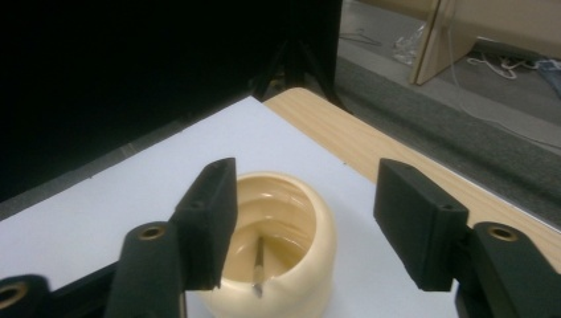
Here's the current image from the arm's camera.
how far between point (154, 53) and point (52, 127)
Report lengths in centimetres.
34.5 cm
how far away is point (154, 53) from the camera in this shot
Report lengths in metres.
0.843 m
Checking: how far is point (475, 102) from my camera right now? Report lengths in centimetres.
149.2 cm
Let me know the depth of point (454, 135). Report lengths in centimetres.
135.0 cm
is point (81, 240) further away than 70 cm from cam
no
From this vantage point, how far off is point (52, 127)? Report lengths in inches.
30.8 in
